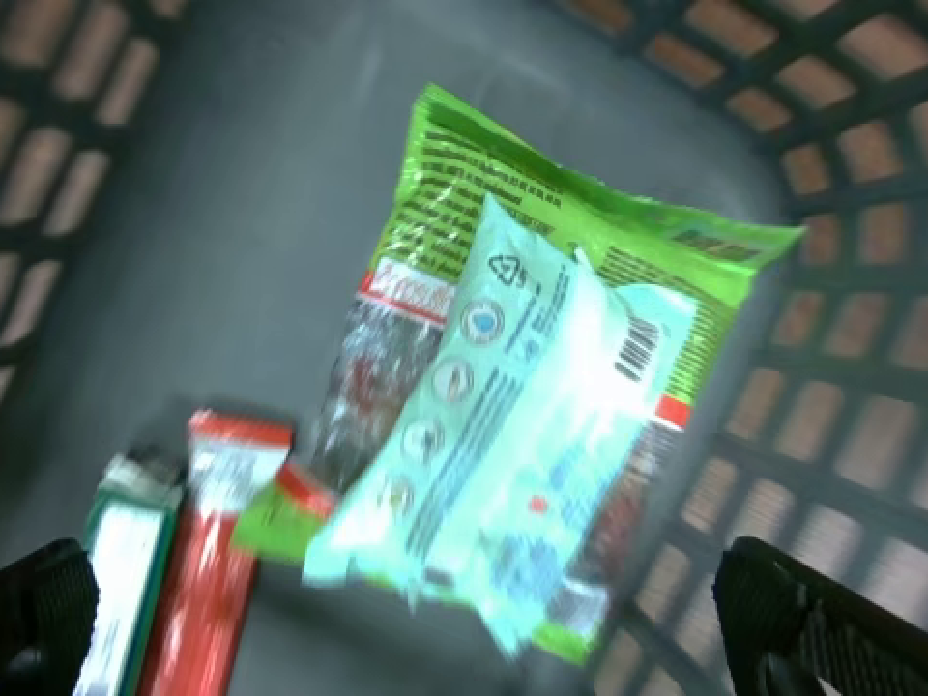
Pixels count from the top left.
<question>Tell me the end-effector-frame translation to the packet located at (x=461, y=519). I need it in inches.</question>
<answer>The gripper should go 0.6 in to the right, 2.3 in down and 3.1 in forward.</answer>
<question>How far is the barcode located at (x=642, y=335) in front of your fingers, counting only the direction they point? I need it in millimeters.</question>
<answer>116 mm ahead.</answer>
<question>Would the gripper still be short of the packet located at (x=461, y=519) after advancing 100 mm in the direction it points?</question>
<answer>no</answer>
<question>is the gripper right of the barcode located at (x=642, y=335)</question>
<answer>no</answer>
